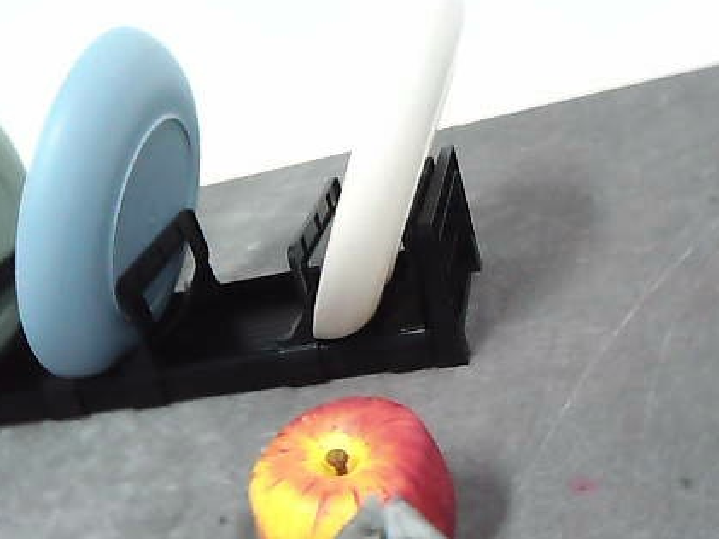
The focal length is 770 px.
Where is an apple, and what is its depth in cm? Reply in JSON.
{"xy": [339, 481], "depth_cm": 24.9}
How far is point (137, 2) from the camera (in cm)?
72.4
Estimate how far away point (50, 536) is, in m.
0.37
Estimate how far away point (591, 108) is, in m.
0.67
